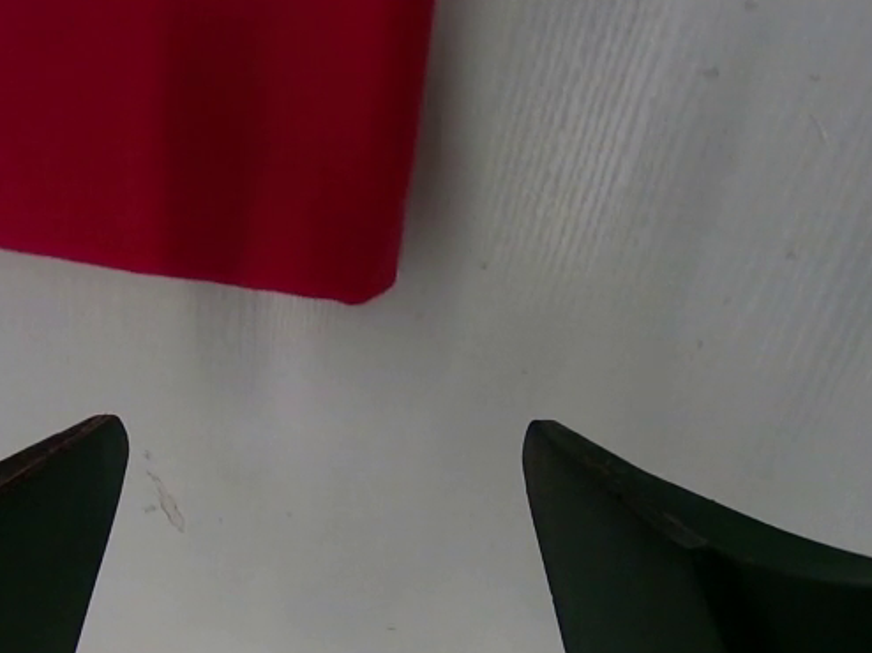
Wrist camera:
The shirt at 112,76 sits 10.6 centimeters from the gripper's fingertips.
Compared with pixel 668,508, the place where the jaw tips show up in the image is higher.
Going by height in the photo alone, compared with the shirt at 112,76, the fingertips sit lower.
